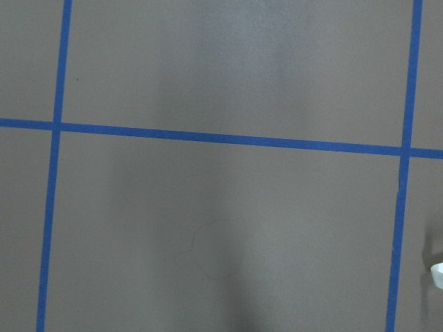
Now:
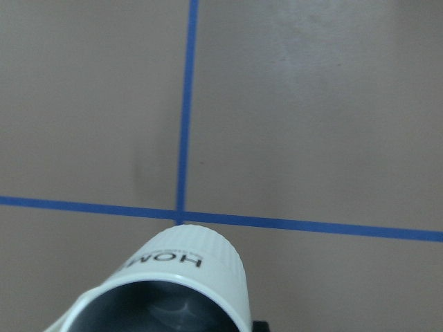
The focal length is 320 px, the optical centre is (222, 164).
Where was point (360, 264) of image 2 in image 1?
[210, 167]
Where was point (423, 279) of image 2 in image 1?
[260, 178]
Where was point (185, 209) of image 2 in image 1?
[62, 121]
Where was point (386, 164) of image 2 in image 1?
[234, 81]
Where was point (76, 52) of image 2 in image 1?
out of view
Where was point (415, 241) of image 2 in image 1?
[255, 146]
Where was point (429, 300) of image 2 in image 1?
[264, 195]
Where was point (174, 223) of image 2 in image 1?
[52, 134]
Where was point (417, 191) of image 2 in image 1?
[258, 104]
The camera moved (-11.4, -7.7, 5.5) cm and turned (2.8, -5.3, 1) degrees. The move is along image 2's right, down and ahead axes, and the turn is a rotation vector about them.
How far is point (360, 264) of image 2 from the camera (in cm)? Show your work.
Same point in image 1: (210, 167)
Lens distortion: small
Corrected for the turn = (210, 167) rotated by (-2.8, 5.3, -1) degrees = (240, 183)
Shift in x = 240 − 360 = -120 px
Pixels from centre = 240 − 222 = 18 px
Depth = (focal length × move right − pixels from centre × move ahead) / shift = (320 × (-11.4) − 18 × 5.5) / (-120) = (-3648 − 99) / (-120) = -3747 / (-120) = 31.2 cm
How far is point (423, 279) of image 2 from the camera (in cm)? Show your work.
Same point in image 1: (260, 178)
Lens distortion: small
Corrected for the turn = (260, 178) rotated by (-2.8, 5.3, -1) degrees = (291, 193)
Shift in x = 291 − 423 = -132 px
Pixels from centre = 291 − 222 = 69 px
Depth = (focal length × move right − pixels from centre × move ahead) / shift = (320 × (-11.4) − 69 × 5.5) / (-132) = (-3648 − 379.5) / (-132) = -4027.5 / (-132) = 30.5 cm
